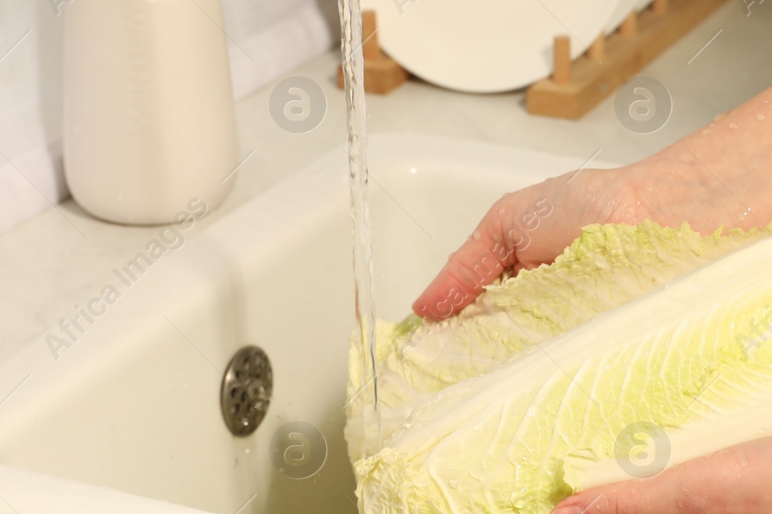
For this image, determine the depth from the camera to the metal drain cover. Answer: About 793 millimeters.
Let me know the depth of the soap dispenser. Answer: Estimated at 846 millimeters.
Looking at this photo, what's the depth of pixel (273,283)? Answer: Roughly 798 millimeters.
